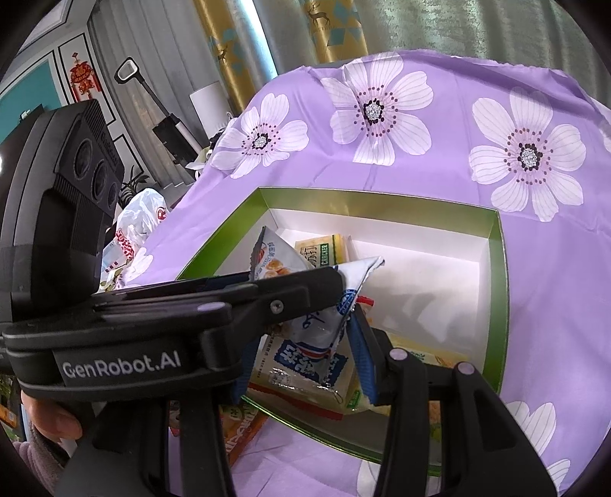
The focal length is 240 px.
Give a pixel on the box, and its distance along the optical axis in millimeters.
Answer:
[382,198], 208 millimeters

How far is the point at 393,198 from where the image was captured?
0.660 feet

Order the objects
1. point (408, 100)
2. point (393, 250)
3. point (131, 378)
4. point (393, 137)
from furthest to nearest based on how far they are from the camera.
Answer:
point (393, 137)
point (408, 100)
point (393, 250)
point (131, 378)

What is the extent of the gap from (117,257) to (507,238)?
109.0 cm

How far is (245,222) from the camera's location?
0.890 ft

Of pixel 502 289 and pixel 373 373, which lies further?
pixel 502 289

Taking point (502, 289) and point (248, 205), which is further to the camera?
point (248, 205)

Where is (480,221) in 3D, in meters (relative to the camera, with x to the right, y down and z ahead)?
(0.154, -0.025, 0.165)

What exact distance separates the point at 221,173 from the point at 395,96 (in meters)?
0.397

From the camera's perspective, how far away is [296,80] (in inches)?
17.05

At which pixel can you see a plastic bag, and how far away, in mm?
[133, 229], 618 mm

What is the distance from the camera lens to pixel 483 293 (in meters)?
0.162

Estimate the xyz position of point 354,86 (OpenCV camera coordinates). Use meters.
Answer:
(0.090, -0.307, 0.356)

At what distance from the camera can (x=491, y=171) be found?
27.1 cm

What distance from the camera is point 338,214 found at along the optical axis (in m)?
0.250

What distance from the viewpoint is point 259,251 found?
13.3 cm

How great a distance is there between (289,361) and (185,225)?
13.98 inches

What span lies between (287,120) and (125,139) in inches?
84.59

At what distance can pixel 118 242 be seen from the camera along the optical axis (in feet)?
2.057

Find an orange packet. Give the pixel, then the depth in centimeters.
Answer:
(244, 432), 13.9 centimeters

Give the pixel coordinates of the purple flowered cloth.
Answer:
(534, 267)
